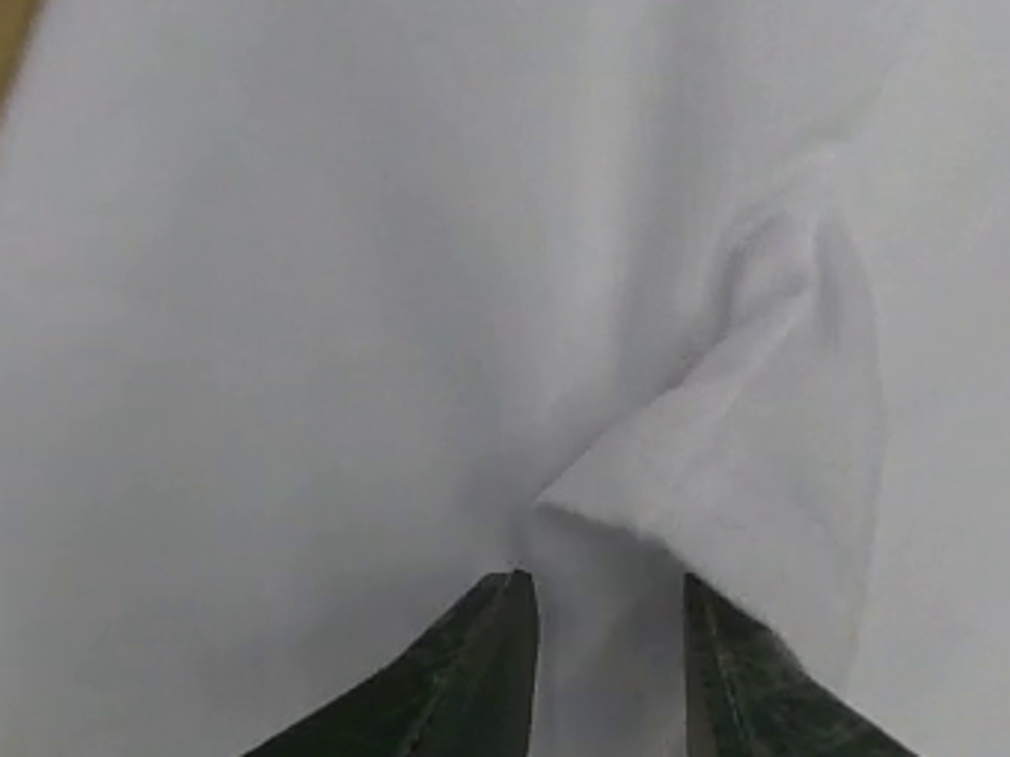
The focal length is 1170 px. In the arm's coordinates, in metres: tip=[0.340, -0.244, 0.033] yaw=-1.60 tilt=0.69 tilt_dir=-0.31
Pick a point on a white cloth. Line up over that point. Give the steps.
White cloth: at (482, 105)
Going straight down, the gripper lands at: (590, 567)
Offset right in the image ~ -0.012 m
Offset up in the image ~ 0.062 m
Image right, in the arm's axes = (cos(yaw), sin(yaw)) = (cos(-1.60), sin(-1.60)) = (-0.029, -1.000)
Image up, in the arm's axes = (-sin(yaw), cos(yaw)) = (1.000, -0.029)
Move = offset right * image right + offset up * image up = -0.012 * (-0.029, -1.000) + 0.062 * (1.000, -0.029) = (0.062, 0.010) m
Target = tip + move = (0.340, -0.244) + (0.062, 0.010) = (0.402, -0.234) m
Distance to move = sqrt(0.062**2 + 0.010**2) = 0.063 m
Lined up before moving (within 0.02 m)? 0.063 >= 0.02, so no
